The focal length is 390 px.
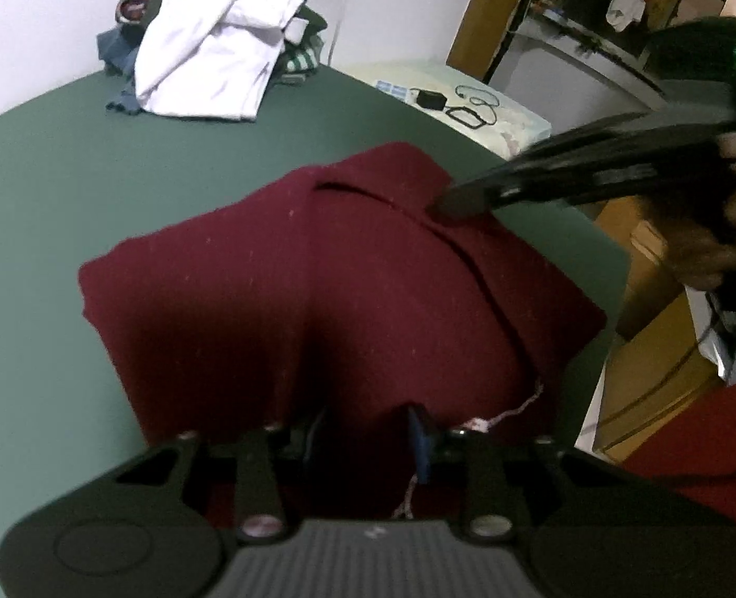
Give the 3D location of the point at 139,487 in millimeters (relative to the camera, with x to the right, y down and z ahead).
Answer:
(-47, 37, 62)

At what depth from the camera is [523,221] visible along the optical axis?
360 millimetres

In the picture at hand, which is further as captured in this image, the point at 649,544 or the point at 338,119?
the point at 338,119

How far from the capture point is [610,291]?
0.324 metres

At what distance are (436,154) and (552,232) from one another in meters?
0.153

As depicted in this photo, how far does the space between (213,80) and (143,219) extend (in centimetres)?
21.5

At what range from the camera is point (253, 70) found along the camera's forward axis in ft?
1.247

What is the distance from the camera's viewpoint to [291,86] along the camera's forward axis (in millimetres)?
466

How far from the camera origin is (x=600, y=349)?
0.889 feet

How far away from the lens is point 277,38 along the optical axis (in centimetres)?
38.6

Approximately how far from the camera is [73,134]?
310 mm

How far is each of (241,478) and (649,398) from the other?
1.324 m

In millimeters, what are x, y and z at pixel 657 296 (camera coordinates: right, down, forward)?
(1240, -25, 1325)

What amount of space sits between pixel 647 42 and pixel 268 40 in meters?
2.755

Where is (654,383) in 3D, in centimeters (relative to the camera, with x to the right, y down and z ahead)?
(93.7, 26.5, 98.9)

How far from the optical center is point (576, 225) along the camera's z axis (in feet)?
1.279

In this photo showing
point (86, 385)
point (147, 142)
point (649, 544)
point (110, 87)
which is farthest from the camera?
point (110, 87)

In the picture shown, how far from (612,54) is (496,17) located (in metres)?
1.337

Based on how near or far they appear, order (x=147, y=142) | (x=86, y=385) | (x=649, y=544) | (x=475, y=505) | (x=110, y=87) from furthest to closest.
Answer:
(x=110, y=87) → (x=147, y=142) → (x=86, y=385) → (x=475, y=505) → (x=649, y=544)

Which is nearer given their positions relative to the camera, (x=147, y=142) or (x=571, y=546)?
(x=571, y=546)

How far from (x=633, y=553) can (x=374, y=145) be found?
40.6 cm

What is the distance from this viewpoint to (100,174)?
0.903 feet

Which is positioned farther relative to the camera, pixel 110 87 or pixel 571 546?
pixel 110 87
